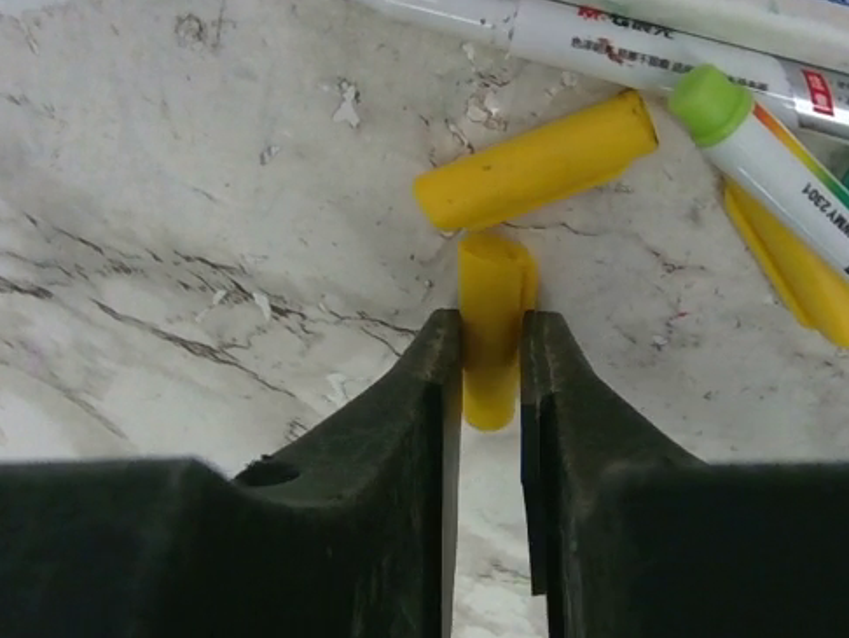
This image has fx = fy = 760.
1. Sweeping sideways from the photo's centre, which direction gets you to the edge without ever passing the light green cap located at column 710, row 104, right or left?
Left.
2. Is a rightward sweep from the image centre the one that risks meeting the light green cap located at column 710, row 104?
Yes.
